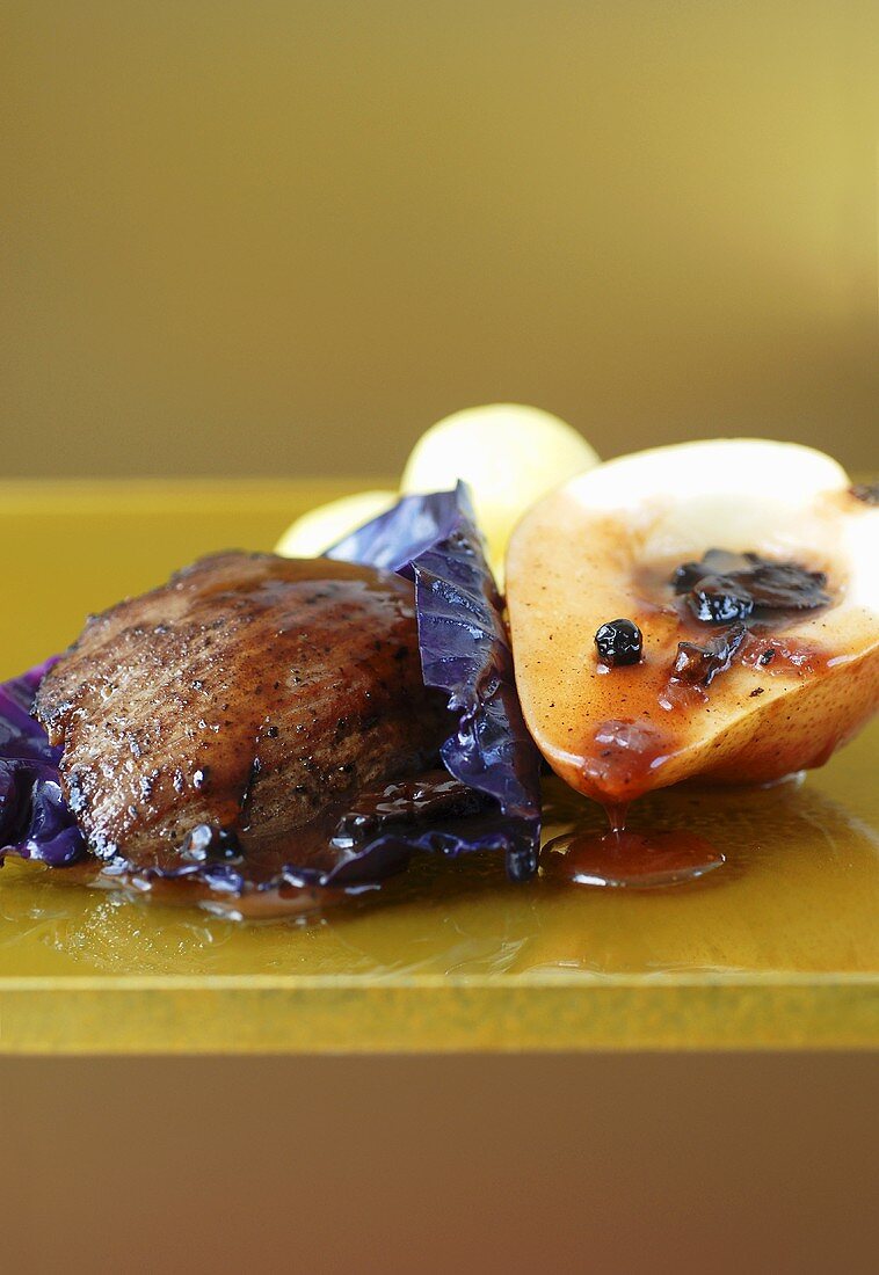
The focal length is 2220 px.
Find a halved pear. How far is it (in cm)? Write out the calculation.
Location: (629, 581)
Edge pixels: (520, 696), (877, 534)
Apparent size = sqrt((877 - 520)^2 + (696 - 534)^2) = 392 px
Actual size ≈ 6.1 cm
Distance = focal length * actual size / apparent size = 2220 * 6.1 / 392 = 34.5 cm
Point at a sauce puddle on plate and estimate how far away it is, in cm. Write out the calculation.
Location: (629, 858)
Edge pixels: (543, 859), (725, 858)
Apparent size = sqrt((725 - 543)^2 + (859 - 858)^2) = 182 px
Actual size ≈ 2.7 cm
Distance = focal length * actual size / apparent size = 2220 * 2.7 / 182 = 32.9 cm
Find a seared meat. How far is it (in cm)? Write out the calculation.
Location: (238, 702)
Edge pixels: (62, 764), (418, 649)
Apparent size = sqrt((418 - 62)^2 + (764 - 649)^2) = 374 px
Actual size ≈ 5.6 cm
Distance = focal length * actual size / apparent size = 2220 * 5.6 / 374 = 33.2 cm
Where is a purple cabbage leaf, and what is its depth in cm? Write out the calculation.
Location: (462, 655)
Edge pixels: (408, 498), (535, 869)
Apparent size = sqrt((535 - 408)^2 + (869 - 498)^2) = 392 px
Actual size ≈ 6.0 cm
Distance = focal length * actual size / apparent size = 2220 * 6.0 / 392 = 34.0 cm
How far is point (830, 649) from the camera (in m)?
0.336
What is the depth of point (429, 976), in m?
0.291
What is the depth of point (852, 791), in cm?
36.2
